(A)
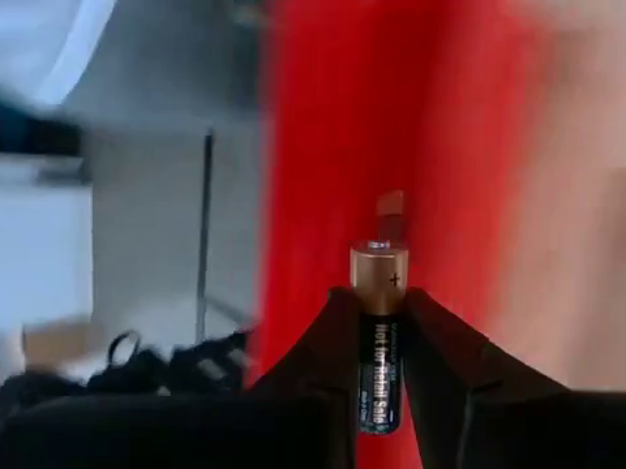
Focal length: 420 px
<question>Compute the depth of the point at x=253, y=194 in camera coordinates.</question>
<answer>About 136.5 centimeters from the camera.</answer>
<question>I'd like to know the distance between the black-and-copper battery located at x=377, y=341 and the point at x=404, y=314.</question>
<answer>approx 1.0 centimeters</answer>
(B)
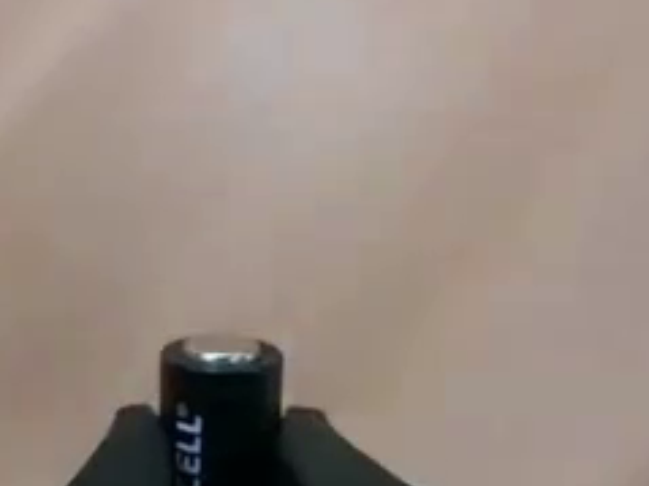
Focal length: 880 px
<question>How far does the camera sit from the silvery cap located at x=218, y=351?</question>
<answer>Looks like 9.5 centimeters.</answer>
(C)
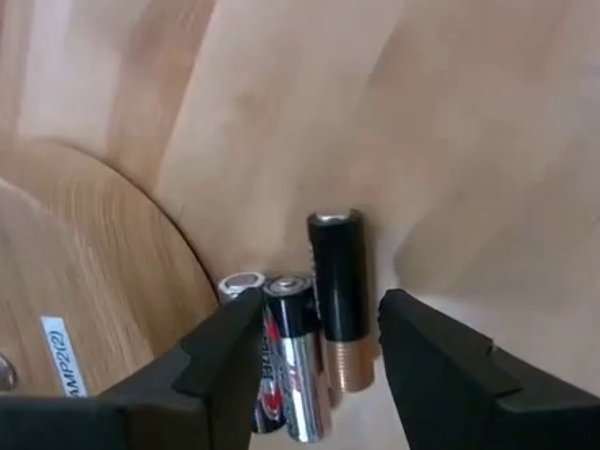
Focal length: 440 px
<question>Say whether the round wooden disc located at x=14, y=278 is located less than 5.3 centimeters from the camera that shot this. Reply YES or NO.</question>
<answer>NO.</answer>
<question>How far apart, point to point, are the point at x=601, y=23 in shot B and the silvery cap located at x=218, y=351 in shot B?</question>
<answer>Straight line: 9.9 centimeters.</answer>
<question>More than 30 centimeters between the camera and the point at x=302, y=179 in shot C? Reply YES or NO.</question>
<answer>NO.</answer>
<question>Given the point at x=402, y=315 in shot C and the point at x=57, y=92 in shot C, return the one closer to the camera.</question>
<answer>The point at x=402, y=315 in shot C is in front.</answer>
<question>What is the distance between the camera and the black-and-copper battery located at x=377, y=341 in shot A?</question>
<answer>That's 9.7 centimeters.</answer>
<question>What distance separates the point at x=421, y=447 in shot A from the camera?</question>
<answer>About 8.1 centimeters.</answer>
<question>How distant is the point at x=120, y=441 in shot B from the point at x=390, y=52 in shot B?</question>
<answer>I'd say 8.3 centimeters.</answer>
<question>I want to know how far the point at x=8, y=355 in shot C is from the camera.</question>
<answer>14.2 centimeters from the camera.</answer>
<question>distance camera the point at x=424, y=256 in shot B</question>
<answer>I'd say 15.4 centimeters.</answer>
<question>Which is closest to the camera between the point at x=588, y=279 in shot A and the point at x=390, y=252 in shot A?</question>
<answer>Pretty sure it's the point at x=390, y=252 in shot A.</answer>
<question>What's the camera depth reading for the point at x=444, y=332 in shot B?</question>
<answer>Somewhere near 15.7 centimeters.</answer>
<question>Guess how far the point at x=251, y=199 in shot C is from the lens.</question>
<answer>That's 12.9 centimeters.</answer>
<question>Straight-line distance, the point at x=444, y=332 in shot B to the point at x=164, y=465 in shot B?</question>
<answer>approx 8.0 centimeters</answer>
